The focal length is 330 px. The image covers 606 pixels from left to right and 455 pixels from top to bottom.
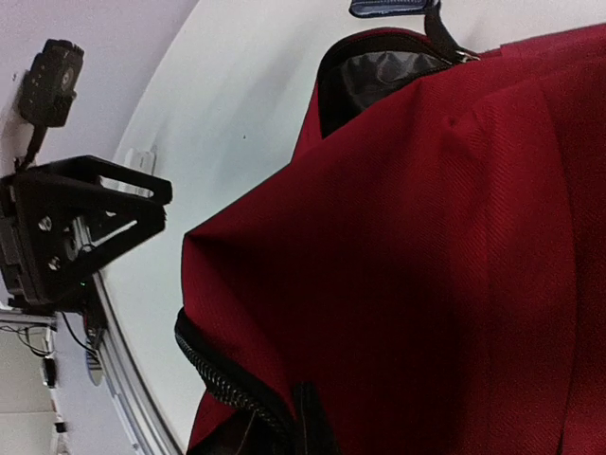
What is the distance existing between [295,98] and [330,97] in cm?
12.3

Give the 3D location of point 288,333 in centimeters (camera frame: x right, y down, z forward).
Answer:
(-0.4, 4.9, 14.8)

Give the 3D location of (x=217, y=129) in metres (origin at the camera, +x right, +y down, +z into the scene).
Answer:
(-0.088, -0.110, 0.346)

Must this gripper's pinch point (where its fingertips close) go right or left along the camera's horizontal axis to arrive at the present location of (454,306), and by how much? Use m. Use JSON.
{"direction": "right", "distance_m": 0.067}

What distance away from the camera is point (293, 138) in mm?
275

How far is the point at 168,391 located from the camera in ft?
1.08

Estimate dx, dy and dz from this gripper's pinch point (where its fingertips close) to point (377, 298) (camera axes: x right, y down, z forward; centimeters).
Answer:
(3.6, -1.8, 5.5)

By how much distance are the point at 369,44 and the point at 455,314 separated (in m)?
0.14

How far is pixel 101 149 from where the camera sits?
1.774ft

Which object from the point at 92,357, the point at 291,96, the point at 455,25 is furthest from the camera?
the point at 92,357

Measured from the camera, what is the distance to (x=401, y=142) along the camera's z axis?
0.453 ft

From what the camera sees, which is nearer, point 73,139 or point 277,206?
point 277,206

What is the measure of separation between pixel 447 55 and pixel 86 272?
0.696 feet

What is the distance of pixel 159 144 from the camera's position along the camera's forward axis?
0.43 meters

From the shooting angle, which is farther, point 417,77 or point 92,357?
point 92,357

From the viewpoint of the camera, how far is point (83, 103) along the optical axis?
18.65 inches

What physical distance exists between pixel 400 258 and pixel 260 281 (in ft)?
0.21

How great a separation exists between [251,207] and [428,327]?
9.9cm

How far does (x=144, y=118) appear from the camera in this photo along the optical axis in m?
0.49

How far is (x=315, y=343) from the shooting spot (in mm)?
149

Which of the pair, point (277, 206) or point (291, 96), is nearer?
point (277, 206)

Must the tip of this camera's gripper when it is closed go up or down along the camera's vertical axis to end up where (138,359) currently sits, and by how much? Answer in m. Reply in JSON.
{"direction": "down", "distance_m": 0.125}

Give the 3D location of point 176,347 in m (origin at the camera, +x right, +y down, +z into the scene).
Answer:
(-0.132, 0.132, 0.329)

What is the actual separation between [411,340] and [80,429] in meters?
0.75

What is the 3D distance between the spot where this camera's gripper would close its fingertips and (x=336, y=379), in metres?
0.06

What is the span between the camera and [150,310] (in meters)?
0.37

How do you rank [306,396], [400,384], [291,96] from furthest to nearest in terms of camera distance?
[291,96]
[400,384]
[306,396]
